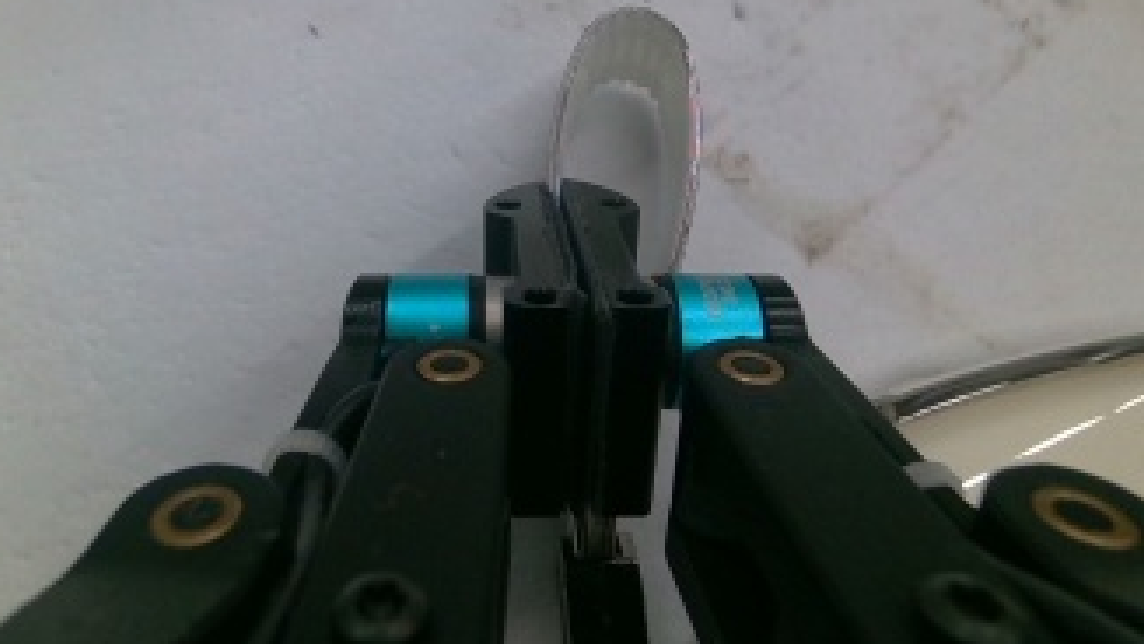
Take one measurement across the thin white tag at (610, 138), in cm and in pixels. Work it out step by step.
Actual span ≈ 2.1 cm
Edges: (551, 134), (697, 145)
Span in pixels = √((697 - 551)² + (145 - 134)²) = 146 px
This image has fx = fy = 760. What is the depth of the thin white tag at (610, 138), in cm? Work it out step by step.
Distance = focal length · actual span / span in pixels = 760 · 2.1 / 146 = 10.9 cm
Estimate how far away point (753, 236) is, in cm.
11.9
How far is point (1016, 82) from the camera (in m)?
0.131
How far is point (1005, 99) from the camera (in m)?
0.129
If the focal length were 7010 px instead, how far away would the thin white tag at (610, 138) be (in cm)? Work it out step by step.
Distance = focal length · actual span / span in pixels = 7010 · 2.1 / 146 = 100.8 cm
